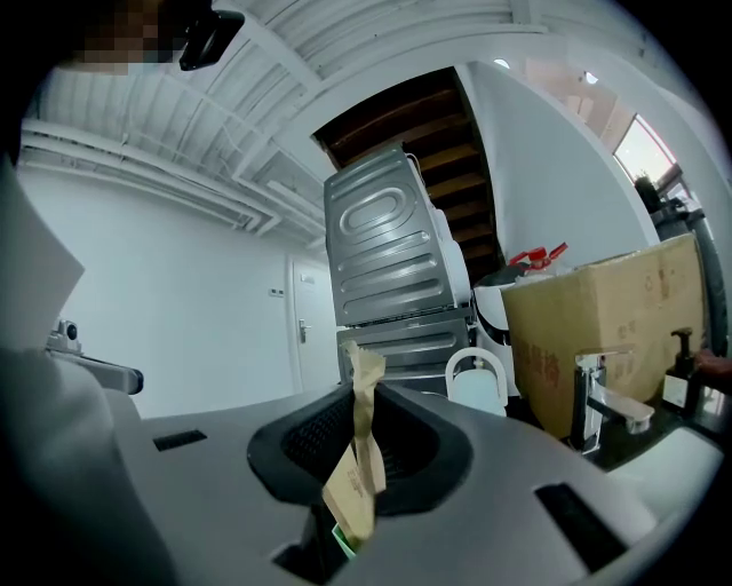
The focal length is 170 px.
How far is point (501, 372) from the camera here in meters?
0.187

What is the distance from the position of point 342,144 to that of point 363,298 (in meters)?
1.437

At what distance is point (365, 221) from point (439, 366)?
0.623 m

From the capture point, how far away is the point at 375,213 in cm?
67.6

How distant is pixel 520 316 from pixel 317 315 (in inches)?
96.77

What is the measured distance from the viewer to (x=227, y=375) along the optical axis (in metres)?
1.322

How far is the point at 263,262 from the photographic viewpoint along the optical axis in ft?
6.428

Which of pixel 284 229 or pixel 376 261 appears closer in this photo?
pixel 376 261

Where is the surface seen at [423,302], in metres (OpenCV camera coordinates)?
(0.190, 0.016, 0.557)

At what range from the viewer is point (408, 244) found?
60.0 centimetres

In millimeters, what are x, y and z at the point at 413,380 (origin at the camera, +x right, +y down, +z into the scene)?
(159, 280, 543)

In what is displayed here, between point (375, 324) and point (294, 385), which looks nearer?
point (375, 324)

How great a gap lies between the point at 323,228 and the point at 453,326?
6.885 ft

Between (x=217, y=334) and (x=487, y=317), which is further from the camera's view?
(x=217, y=334)

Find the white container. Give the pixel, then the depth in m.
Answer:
(475,382), 0.205 m

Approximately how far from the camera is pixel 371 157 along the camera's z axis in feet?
2.366

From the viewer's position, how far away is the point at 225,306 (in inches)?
58.12

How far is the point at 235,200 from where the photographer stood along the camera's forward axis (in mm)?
1380
